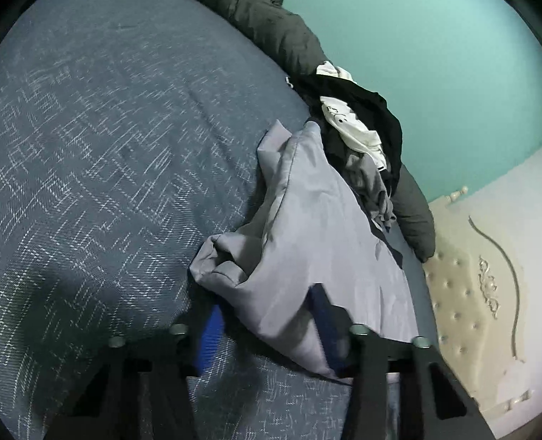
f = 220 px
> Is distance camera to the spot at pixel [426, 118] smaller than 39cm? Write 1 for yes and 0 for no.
0
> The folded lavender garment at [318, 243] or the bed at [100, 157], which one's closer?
the bed
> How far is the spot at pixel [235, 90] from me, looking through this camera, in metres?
0.267m
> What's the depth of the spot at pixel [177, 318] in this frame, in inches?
3.9in
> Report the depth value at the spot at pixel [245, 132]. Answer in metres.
0.229m
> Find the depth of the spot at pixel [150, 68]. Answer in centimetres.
15.3cm
